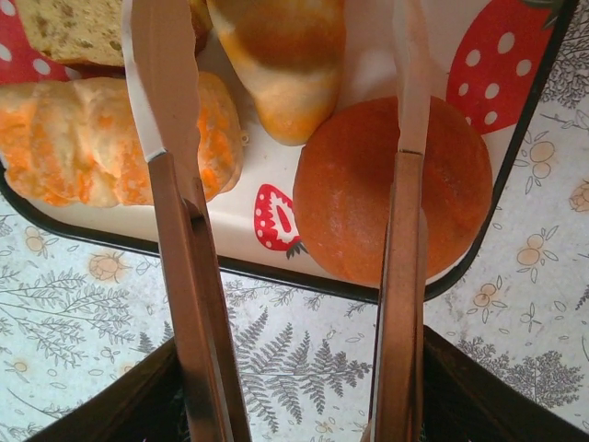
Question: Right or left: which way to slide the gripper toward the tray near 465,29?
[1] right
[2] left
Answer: 1

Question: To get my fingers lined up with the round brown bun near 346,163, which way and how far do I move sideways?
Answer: Right by 1.9cm

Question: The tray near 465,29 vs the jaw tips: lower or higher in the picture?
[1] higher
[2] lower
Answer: 1

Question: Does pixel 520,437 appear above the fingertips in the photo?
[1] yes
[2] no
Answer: 2

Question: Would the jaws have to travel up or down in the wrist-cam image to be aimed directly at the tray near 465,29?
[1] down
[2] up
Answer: 2

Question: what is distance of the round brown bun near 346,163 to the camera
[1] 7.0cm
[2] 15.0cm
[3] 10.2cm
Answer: 2

